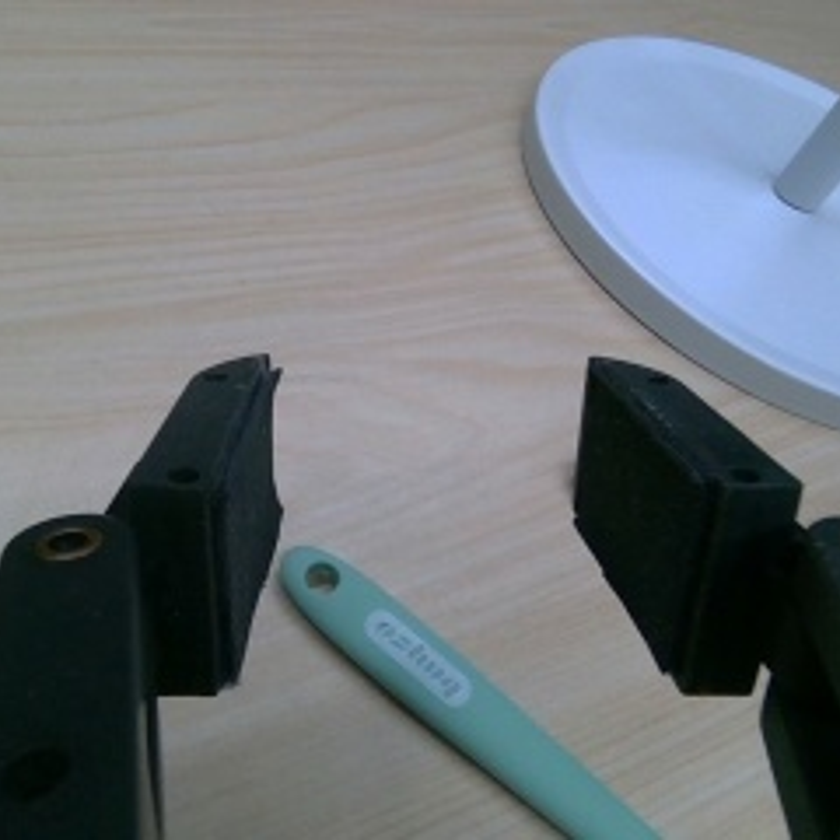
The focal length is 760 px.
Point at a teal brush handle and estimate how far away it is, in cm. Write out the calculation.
Pixel: (386, 638)
Edges: (437, 733), (485, 677)
Span in pixels = √((485 - 437)² + (733 - 677)²) = 74 px
Physical span ≈ 1.4 cm
Depth = focal length · physical span / span in pixels = 760 · 1.4 / 74 = 14.4 cm
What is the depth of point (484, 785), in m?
0.146
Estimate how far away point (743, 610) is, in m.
0.082
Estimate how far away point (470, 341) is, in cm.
21.5
